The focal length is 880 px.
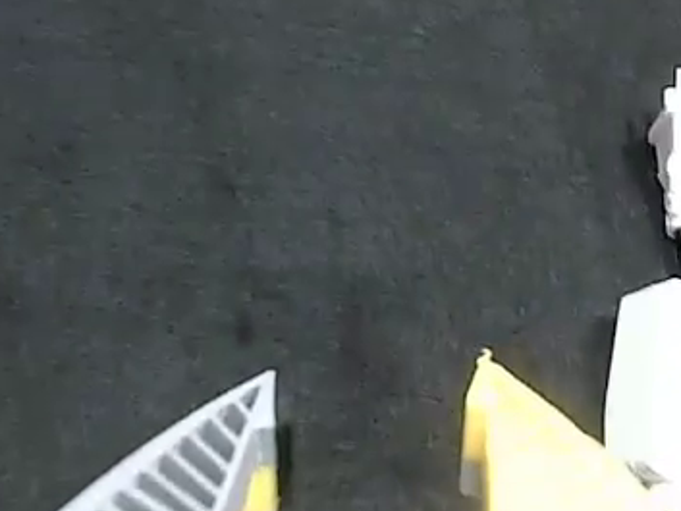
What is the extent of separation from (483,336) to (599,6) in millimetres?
144

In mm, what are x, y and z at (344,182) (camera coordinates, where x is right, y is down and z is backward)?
(1, -18, -217)

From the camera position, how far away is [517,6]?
0.279 metres

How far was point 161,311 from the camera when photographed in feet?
0.590

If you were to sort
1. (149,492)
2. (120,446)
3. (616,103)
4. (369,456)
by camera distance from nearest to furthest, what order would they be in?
(149,492) → (120,446) → (369,456) → (616,103)

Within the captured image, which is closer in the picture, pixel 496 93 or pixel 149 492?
pixel 149 492

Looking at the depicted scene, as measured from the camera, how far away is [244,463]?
0.113m

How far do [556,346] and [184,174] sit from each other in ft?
0.337

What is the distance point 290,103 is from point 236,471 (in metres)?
0.129

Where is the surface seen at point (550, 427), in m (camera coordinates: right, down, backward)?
(0.028, 0.023, -0.119)

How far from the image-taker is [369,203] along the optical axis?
0.218m

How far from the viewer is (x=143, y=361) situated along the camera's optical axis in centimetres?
17.3

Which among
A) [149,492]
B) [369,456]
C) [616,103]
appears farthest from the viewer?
[616,103]

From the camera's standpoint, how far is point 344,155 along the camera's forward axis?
221 millimetres

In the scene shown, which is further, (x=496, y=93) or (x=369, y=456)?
(x=496, y=93)

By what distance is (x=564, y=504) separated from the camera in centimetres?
10.1

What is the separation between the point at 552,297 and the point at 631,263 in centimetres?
3.5

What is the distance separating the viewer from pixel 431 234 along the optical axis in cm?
22.3

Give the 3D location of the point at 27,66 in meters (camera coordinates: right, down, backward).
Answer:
(-0.068, -0.041, -0.191)

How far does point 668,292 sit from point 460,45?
9.5cm

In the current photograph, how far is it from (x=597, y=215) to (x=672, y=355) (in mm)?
59

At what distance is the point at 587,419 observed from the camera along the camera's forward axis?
218mm

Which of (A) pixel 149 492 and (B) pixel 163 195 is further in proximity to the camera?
(B) pixel 163 195
